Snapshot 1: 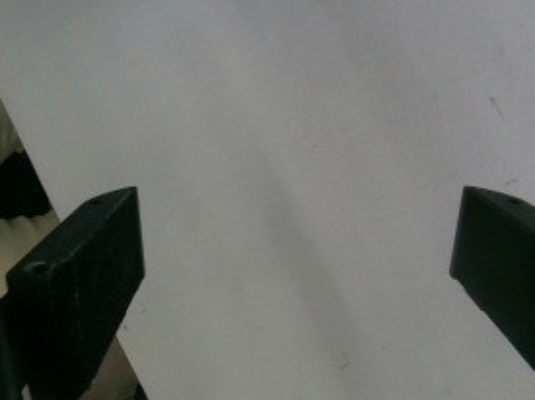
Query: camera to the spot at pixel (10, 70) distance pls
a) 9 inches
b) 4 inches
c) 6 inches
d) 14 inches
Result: a
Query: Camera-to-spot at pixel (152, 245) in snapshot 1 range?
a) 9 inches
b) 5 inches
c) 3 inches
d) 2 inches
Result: a
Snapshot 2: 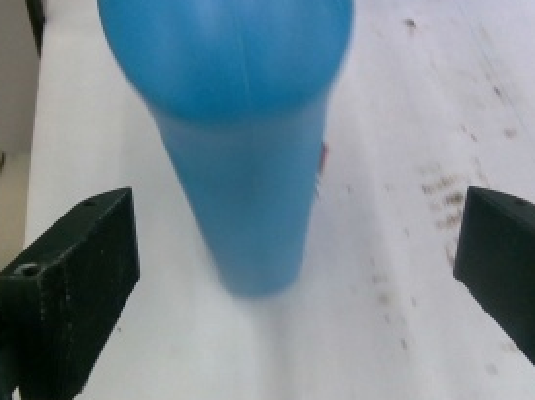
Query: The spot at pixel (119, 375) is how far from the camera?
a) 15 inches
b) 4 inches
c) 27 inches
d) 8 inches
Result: d
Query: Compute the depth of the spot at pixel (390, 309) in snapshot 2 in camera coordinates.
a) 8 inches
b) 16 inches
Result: a
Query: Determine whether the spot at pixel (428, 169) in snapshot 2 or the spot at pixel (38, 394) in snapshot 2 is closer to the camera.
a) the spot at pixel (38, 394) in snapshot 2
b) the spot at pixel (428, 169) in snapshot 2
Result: a
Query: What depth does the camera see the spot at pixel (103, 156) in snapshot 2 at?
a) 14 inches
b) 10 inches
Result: b
